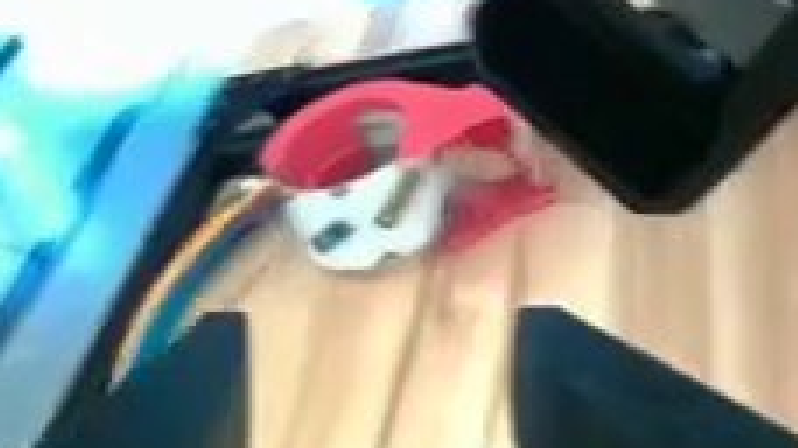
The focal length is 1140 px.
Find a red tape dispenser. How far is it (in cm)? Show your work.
Pixel: (397, 159)
Opposite edges: (362, 86), (443, 249)
Size in the image = √((443 - 362)² + (249 - 86)²) = 182 px
True size ≈ 9.2 cm
Depth = focal length · true size / size in the image = 1140 · 9.2 / 182 = 57.6 cm
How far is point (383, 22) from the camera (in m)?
0.740
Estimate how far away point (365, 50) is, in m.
0.712
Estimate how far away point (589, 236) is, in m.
0.515
